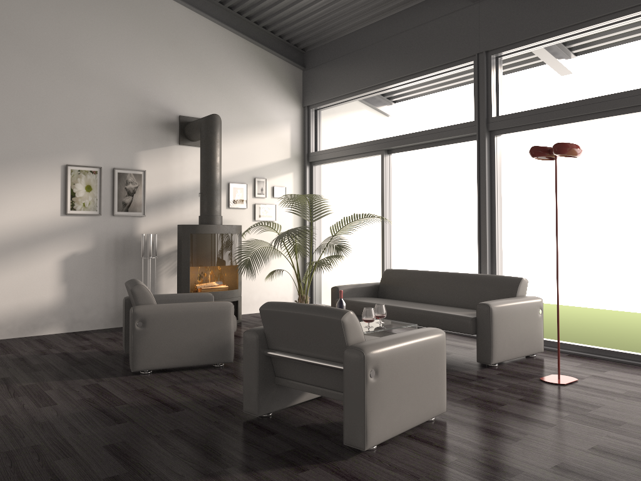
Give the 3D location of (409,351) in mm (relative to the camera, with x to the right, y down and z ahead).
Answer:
(487, 729, 3050)

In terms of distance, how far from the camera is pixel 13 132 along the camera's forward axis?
6.06 metres

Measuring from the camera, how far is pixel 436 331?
333 centimetres

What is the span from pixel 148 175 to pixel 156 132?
0.56 m

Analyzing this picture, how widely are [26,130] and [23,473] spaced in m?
4.56

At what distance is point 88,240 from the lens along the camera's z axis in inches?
256

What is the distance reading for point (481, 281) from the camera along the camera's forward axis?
5441 millimetres

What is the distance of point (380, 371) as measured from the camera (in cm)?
285

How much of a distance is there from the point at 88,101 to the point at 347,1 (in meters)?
3.40

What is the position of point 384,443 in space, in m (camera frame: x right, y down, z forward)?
(0.34, 1.19, 2.94)

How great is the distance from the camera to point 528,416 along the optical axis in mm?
3388

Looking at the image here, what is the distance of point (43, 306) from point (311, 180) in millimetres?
4030

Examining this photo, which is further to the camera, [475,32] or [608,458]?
[475,32]

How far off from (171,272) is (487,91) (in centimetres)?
441

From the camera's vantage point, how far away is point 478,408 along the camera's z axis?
355 cm

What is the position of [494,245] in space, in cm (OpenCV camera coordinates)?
(185, 28, 590)

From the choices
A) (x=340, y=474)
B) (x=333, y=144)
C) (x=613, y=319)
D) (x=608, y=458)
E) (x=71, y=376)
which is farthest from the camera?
(x=333, y=144)

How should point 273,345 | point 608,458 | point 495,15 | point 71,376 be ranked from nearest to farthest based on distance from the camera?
point 608,458 → point 273,345 → point 71,376 → point 495,15

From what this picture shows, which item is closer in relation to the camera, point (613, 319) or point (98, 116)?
point (98, 116)

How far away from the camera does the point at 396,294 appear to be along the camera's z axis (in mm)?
6233

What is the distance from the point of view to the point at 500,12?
579 cm

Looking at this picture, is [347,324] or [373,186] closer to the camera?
[347,324]

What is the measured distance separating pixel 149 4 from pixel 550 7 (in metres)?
4.75
